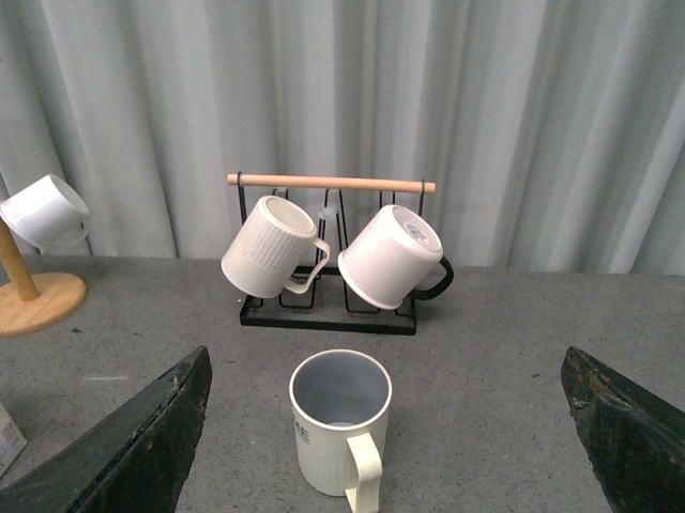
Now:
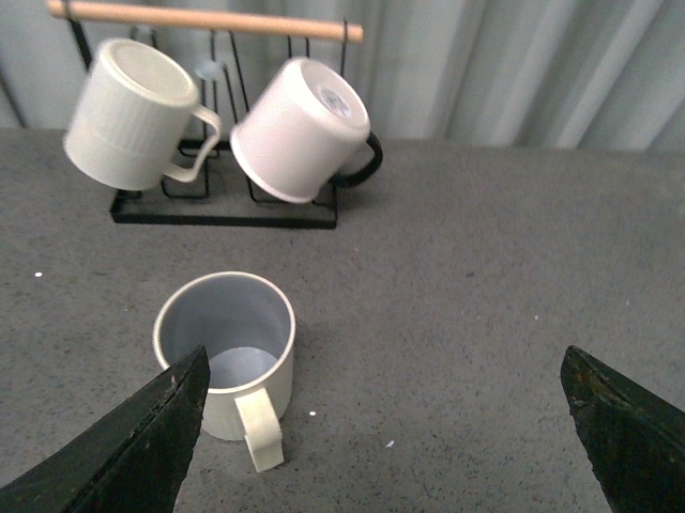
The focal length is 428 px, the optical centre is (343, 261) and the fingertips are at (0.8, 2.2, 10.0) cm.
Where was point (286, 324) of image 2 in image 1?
[383, 392]
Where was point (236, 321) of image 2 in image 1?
[341, 394]
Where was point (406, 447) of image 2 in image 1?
out of view
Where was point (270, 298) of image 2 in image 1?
[371, 372]
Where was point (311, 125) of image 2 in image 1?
[399, 249]
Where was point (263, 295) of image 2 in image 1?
[366, 369]
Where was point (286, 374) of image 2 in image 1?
[383, 429]
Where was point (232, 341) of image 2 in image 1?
[334, 415]
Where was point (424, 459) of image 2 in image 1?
out of view
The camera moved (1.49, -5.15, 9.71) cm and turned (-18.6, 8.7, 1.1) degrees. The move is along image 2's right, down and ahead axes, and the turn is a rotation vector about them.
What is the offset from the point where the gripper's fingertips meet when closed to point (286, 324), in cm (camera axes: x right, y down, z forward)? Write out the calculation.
Same point in image 1: (383, 392)
Lens distortion: small
Corrected for the turn = (383, 392) rotated by (18.6, -8.7, -1.1) degrees = (318, 249)
Shift in y = 249 - 324 = -75 px
Pixels from centre = 249 - 261 = -12 px
Depth = (focal length × move down - pixels from centre × move ahead) / shift = (428 × (-5.15) - (-12) × 9.71) / (-75) = (-2204.2 - (-116.52)) / (-75) = -2087.68 / (-75) = 27.8 cm
Right of the camera = (x - centre x) × depth / focal length = (286 - 343) × 27.8 / 428 = -3.7 cm
Down from the camera = (y - centre y) × depth / focal length = (324 - 261) × 27.8 / 428 = 4.1 cm
From the fingertips = (right, down, depth) - fingertips = (-3.7, 4.1, 27.8) - (0.8, 2.2, 10.0) = (-4.5, 1.9, 17.8) cm
Between the fingers? no
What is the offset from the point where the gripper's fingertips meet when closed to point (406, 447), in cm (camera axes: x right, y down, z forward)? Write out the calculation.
Same point in image 1: out of view, so can't triangulate
Depth ≈ 30.8 cm
Right of the camera = (x - centre x) × depth / focal length = (406 - 343) × 30.8 / 428 = 4.5 cm
Down from the camera = (y - centre y) × depth / focal length = (447 - 261) × 30.8 / 428 = 13.4 cm
From the fingertips = (right, down, depth) - fingertips = (4.5, 13.4, 30.8) - (0.8, 2.2, 10.0) = (3.7, 11.2, 20.8) cm
Between the fingers? no
